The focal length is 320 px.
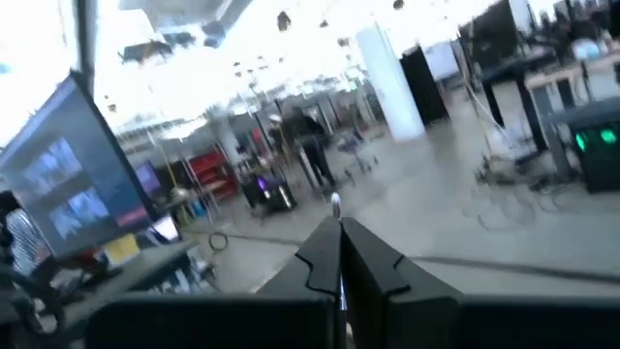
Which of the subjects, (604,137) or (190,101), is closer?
(604,137)

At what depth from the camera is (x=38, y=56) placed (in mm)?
2771

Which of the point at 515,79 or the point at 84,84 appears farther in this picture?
the point at 515,79

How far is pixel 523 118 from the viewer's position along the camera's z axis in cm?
320.1

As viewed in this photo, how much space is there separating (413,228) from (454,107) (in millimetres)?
3839

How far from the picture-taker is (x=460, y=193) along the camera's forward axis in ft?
9.898

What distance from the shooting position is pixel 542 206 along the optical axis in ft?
7.397

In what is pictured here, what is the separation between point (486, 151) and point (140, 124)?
475.5cm

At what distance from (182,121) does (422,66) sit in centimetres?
407.1

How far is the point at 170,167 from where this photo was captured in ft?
16.190

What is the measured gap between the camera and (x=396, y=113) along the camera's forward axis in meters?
5.428

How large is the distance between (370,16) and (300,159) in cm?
259.5

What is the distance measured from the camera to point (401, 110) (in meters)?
5.390

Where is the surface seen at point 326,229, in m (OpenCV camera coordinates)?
(0.005, 0.016, 0.094)

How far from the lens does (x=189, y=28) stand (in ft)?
13.284

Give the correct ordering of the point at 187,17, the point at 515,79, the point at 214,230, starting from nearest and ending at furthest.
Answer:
the point at 515,79 → the point at 187,17 → the point at 214,230

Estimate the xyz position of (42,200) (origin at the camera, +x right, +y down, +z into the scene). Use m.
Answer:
(-0.874, 0.079, 1.017)

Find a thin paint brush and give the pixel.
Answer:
(336, 206)
